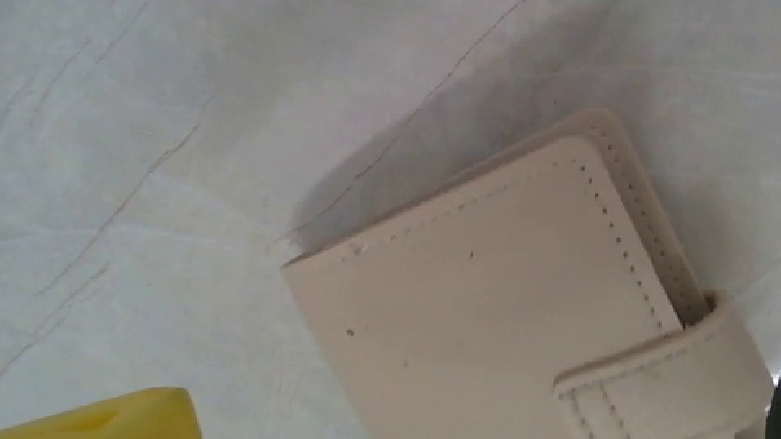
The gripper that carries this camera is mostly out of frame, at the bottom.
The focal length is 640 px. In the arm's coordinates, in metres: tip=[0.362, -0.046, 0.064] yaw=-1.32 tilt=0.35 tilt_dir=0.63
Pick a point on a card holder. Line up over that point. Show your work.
Card holder: pixel (517, 354)
Going straight down, the gripper lands at: (507, 340)
Offset right in the image ≈ 0.002 m
Offset up in the image ≈ -0.003 m
Image right, in the arm's axes = (cos(yaw), sin(yaw)) = (cos(-1.32), sin(-1.32)) = (0.248, -0.969)
Image up, in the arm's axes = (-sin(yaw), cos(yaw)) = (0.969, 0.248)
Move = offset right * image right + offset up * image up = 0.002 * (0.248, -0.969) + (-0.003) * (0.969, 0.248) = (-0.002, -0.003) m
Target = tip + move = (0.362, -0.046) + (-0.002, -0.003) = (0.360, -0.049) m
Length of the move = sqrt((-0.002)^2 + (-0.003)^2) = 0.004 m
Already lined up (within 0.02 m)? 0.004 < 0.02, so yes
